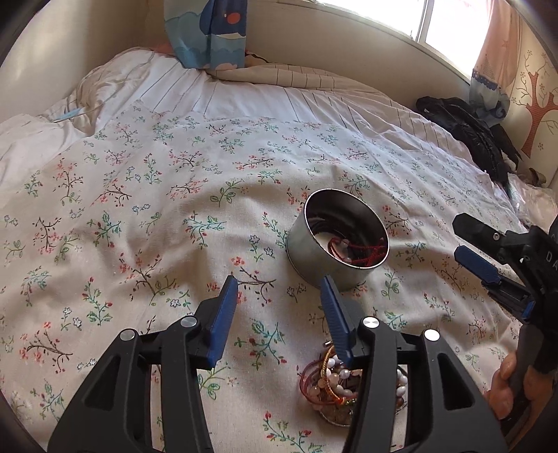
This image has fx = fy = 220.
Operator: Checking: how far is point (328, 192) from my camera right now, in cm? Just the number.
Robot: 22.9
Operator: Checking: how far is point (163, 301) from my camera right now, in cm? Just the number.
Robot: 16.1
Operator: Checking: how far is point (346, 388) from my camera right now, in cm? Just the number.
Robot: 13.2
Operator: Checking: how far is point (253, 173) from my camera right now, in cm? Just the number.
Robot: 26.8
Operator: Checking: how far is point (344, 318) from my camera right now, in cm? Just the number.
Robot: 7.9
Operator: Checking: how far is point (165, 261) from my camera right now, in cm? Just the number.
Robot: 18.5
